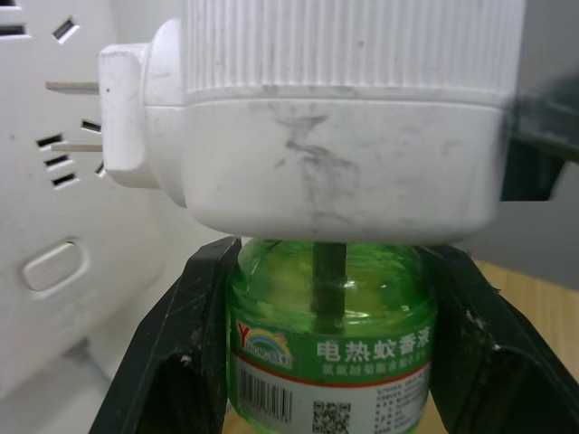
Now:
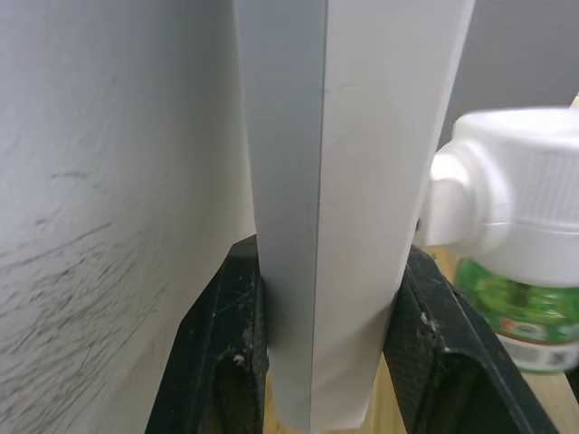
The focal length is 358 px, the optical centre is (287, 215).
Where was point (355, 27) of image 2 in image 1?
out of view
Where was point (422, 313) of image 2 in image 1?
on the gripper
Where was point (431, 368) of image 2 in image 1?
on the gripper
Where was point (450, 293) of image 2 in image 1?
on the gripper
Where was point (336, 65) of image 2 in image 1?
out of view
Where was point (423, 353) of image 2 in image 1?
on the gripper
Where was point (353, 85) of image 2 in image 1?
out of view
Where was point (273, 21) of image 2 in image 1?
out of view
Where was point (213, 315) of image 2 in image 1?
on the gripper
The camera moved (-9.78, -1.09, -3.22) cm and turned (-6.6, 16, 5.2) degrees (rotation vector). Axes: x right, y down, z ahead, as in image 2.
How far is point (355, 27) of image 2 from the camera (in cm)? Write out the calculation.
Same point in image 1: out of view, so can't triangulate
Estimated depth: about 4.8 cm
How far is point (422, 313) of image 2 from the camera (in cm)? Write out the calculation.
Same point in image 1: it moves with the camera, so can't triangulate
Estimated depth: about 6.2 cm
